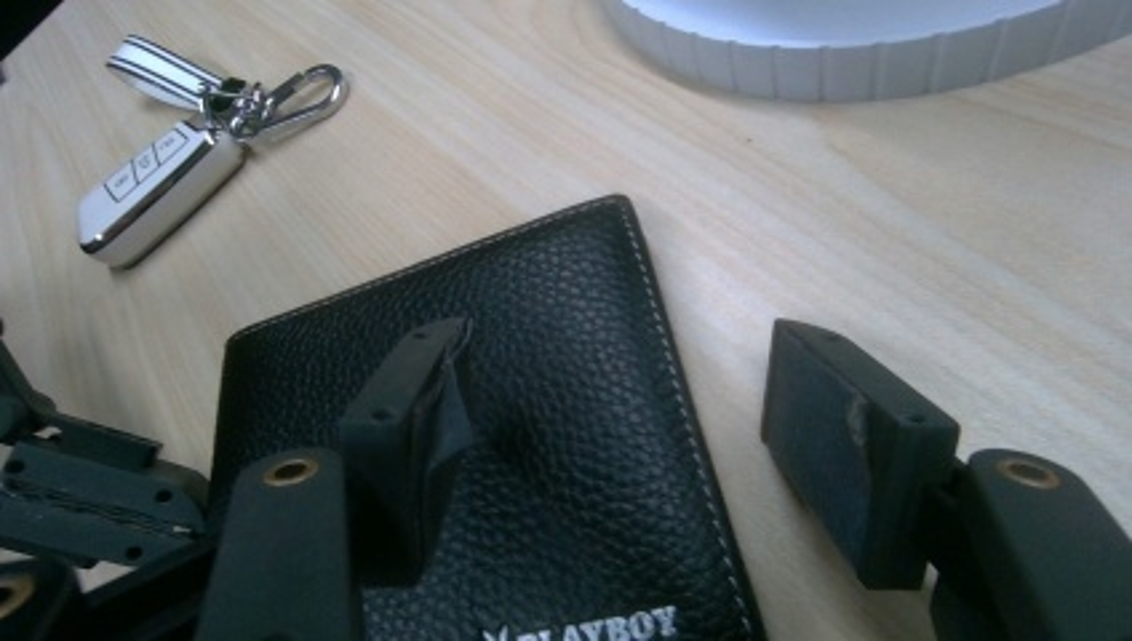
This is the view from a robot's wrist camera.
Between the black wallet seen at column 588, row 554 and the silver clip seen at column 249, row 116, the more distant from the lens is the silver clip.
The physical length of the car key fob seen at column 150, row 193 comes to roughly 6.3 cm.
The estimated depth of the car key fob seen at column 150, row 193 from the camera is 20.2 cm.
